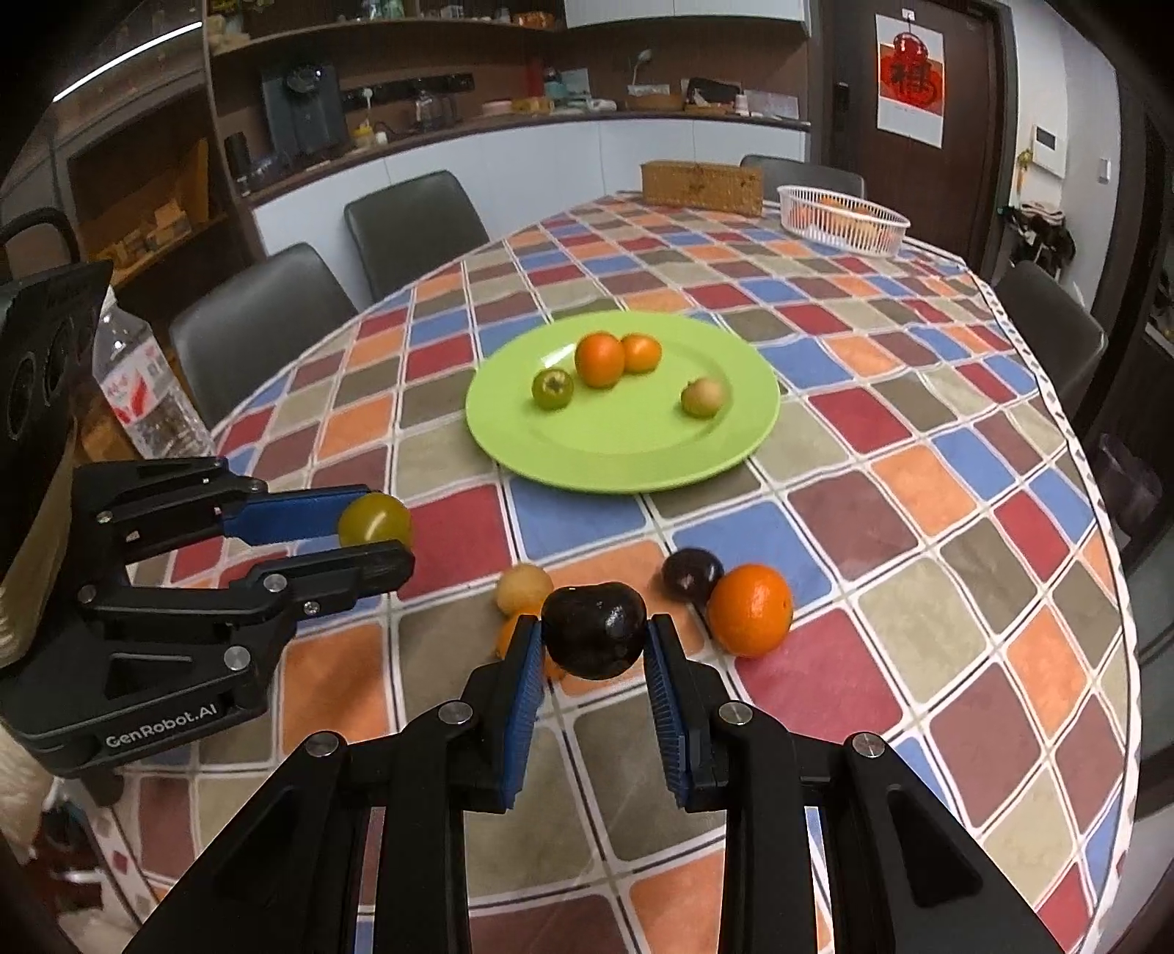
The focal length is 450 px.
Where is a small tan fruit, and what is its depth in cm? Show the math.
Pixel: (704, 398)
Edge pixels: (681, 398), (726, 398)
Apparent span = 726 − 681 = 45 px
Physical span ≈ 3.0 cm
Distance from the camera = focal length × physical span / apparent span = 450 × 3.0 / 45 = 30.0 cm
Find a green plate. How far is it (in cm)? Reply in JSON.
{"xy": [742, 428], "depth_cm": 26.8}
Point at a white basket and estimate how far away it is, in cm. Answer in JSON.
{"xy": [844, 218], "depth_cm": 57.2}
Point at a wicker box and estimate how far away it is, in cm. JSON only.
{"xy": [700, 185], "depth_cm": 73.6}
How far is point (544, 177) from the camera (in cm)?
135.7
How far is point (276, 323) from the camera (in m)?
0.68
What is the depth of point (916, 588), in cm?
20.0
